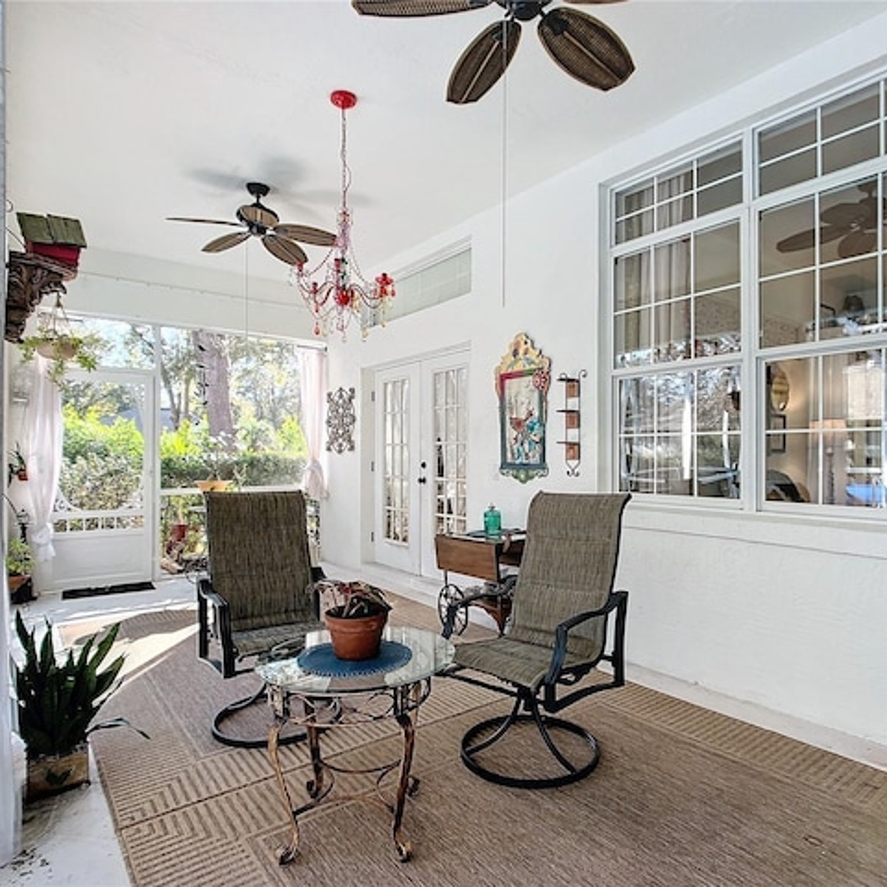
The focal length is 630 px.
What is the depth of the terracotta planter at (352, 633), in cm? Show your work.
Opposite edges: (324, 620), (387, 620)
True size ≈ 22.3 cm
Size in pixels = 387 − 324 = 63 px
Distance = focal length × true size / size in pixels = 630 × 22.3 / 63 = 223.0 cm
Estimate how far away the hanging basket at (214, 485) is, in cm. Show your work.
Opposite edges: (197, 486), (233, 484)
True size ≈ 35.3 cm
Size in pixels = √((233 − 197)² + (486 − 484)²) = 36 px
Distance = focal length × true size / size in pixels = 630 × 35.3 / 36 = 617.8 cm
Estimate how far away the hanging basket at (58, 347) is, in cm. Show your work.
Opposite edges: (35, 347), (80, 347)
True size ≈ 32.8 cm
Size in pixels = 80 − 35 = 45 px
Distance = focal length × true size / size in pixels = 630 × 32.8 / 45 = 459.2 cm
